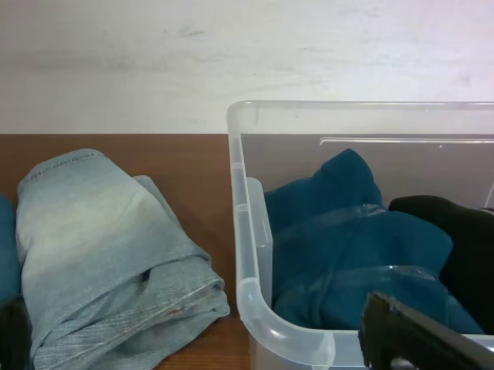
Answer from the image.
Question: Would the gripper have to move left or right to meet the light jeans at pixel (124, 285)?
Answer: Left.

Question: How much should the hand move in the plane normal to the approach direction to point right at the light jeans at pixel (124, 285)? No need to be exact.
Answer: Left by 6 centimetres; down by 11 centimetres.

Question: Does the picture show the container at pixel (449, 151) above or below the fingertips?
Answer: Above.

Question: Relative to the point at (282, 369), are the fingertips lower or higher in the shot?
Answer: Higher.

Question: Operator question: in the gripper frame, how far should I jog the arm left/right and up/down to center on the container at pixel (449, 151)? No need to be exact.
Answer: Right by 26 centimetres; down by 5 centimetres.

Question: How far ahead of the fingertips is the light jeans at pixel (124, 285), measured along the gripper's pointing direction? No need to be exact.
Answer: 13 centimetres.

